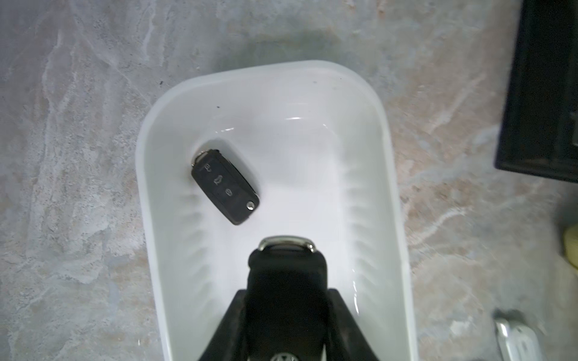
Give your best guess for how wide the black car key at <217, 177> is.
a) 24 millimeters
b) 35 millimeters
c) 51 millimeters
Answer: b
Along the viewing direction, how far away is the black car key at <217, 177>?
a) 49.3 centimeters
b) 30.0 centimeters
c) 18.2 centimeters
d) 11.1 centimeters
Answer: c
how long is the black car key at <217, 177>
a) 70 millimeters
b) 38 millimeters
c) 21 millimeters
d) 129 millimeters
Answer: a
